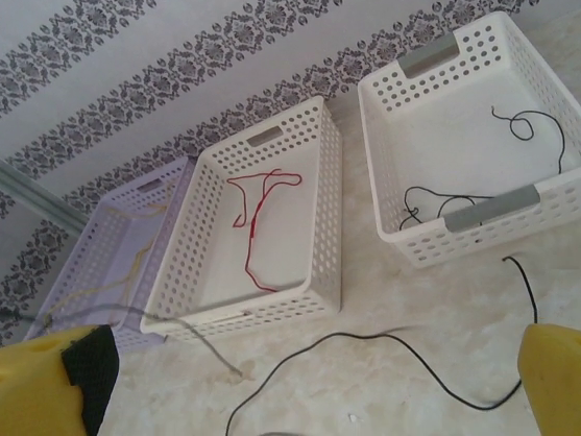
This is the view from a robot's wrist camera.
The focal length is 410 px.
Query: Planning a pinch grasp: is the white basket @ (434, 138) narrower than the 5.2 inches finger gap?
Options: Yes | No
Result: No
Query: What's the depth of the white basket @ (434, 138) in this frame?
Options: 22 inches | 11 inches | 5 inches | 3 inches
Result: 22 inches
